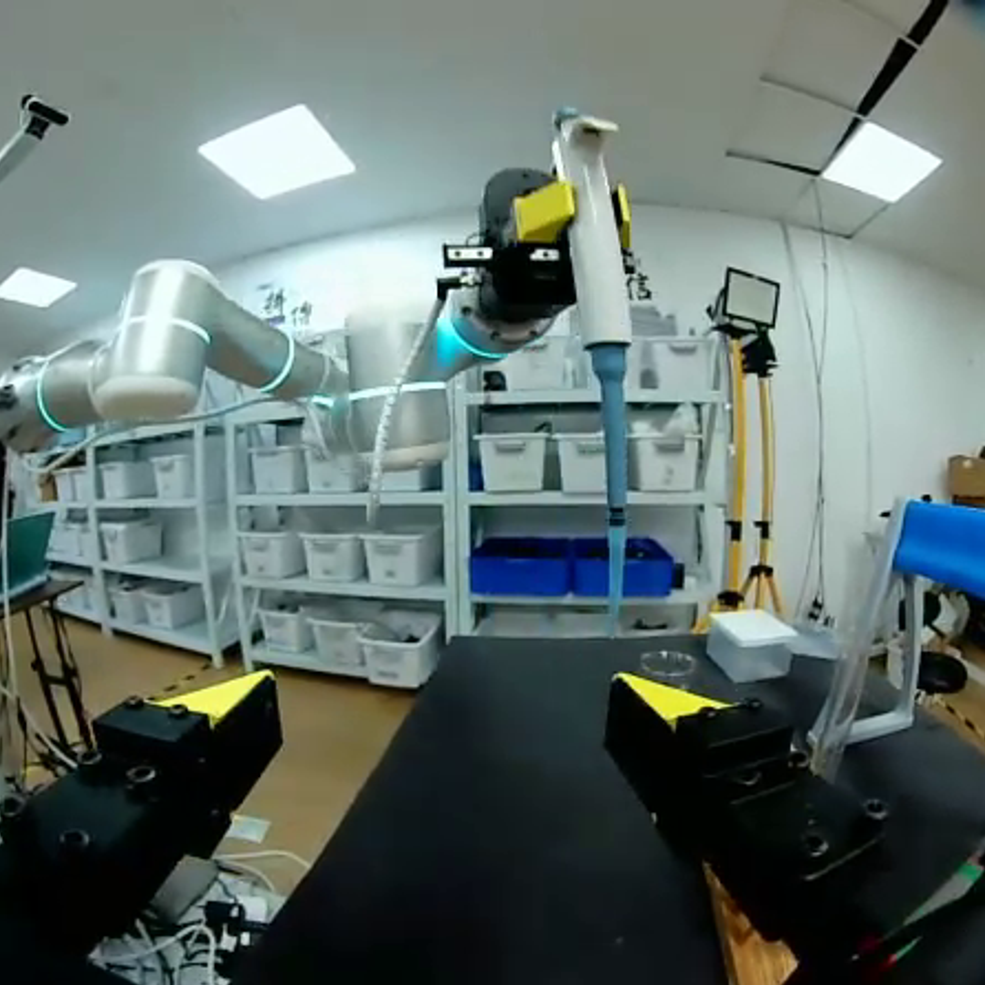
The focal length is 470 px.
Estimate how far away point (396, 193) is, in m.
2.17
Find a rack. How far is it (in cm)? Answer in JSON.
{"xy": [208, 634], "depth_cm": 249.8}
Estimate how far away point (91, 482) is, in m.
2.54
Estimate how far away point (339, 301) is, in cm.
256.6
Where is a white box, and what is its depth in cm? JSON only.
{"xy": [513, 458], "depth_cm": 183.9}
